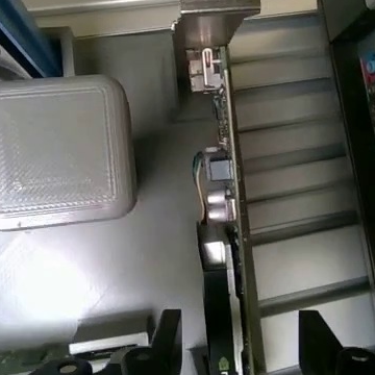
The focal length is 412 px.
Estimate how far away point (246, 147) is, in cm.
23.2
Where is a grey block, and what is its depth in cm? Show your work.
Position in the image: (54, 152)
Edges: (48, 79), (60, 224)
Size in pixels = sqrt((60 - 48)**2 + (224 - 79)**2) = 145 px
Real size ~ 2.8 cm
Distance from the camera = focal length * real size / size in pixels = 412 * 2.8 / 145 = 8.0 cm
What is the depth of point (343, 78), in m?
0.223
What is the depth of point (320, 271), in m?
0.232
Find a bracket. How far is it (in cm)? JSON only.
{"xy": [216, 1], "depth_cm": 9.5}
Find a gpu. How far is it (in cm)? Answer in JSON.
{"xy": [226, 222], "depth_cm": 14.7}
